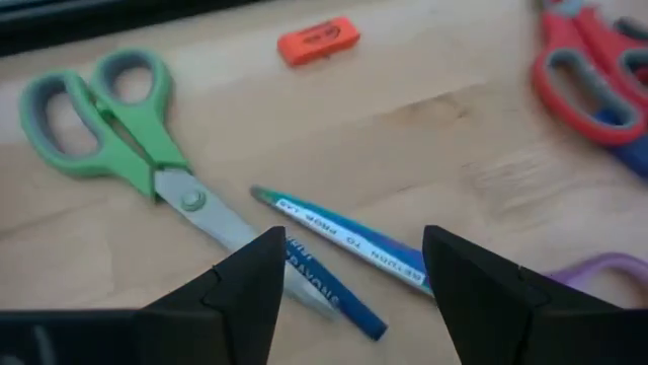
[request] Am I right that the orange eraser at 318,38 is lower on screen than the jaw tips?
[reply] No.
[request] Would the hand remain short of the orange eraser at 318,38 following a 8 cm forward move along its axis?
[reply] Yes.
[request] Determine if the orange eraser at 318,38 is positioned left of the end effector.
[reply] Yes.
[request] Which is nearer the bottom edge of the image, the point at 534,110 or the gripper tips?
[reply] The gripper tips.
